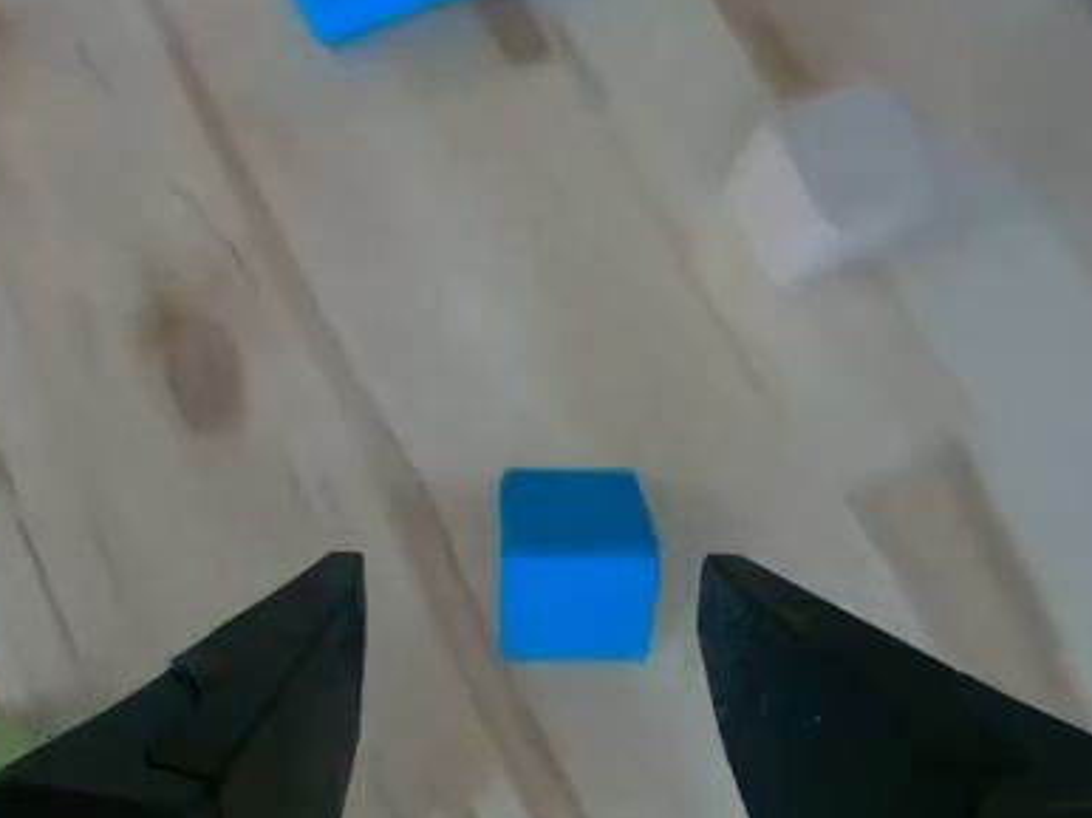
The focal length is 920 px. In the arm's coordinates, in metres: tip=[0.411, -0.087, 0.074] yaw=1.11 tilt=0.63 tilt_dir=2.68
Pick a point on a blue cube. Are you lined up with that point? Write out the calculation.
Blue cube: at (575, 561)
Where the gripper would land if lowered vertically: (515, 645)
Error right in the image: about 0.012 m
Error up in the image: about 0.015 m
Image right, in the arm's axes = (cos(yaw), sin(yaw)) = (cos(1.11), sin(1.11)) = (0.445, 0.896)
Image up, in the arm's axes = (-sin(yaw), cos(yaw)) = (-0.896, 0.445)
Move = error right * image right + error up * image up = 0.012 * (0.445, 0.896) + 0.015 * (-0.896, 0.445) = (-0.008, 0.017) m
New position = tip + move = (0.411, -0.087) + (-0.008, 0.017) = (0.403, -0.070) m
Distance to move = sqrt((-0.008)^2 + 0.017^2) = 0.019 m
Lined up (within 0.02 m)? 0.019 < 0.02, so yes
